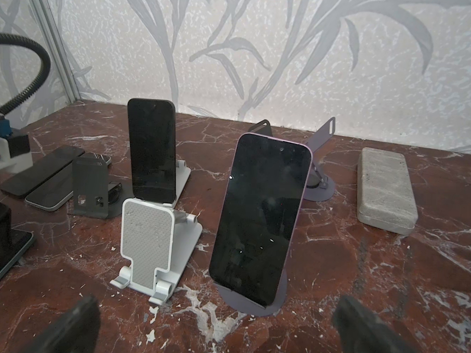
<question>Distance from the end of the fingers to the black phone at x=151, y=150, please. Use centimeters. Answer in a sentence.</question>
<answer>Distance from the claw tips to the black phone at x=151, y=150 is estimated at 28.6 cm.</answer>
<question>distance gripper fingertips→the empty white stand at x=146, y=235? Use centimeters. Answer in a sentence.</question>
<answer>The distance separating the empty white stand at x=146, y=235 from the fingertips is 18.1 cm.</answer>
<question>Where does the grey block at x=386, y=191 sit laterally compared with the fingertips? Use centimeters. Answer in a sentence.</question>
<answer>The horizontal offset in the image from the tool tip to the grey block at x=386, y=191 is 24.9 cm right.</answer>
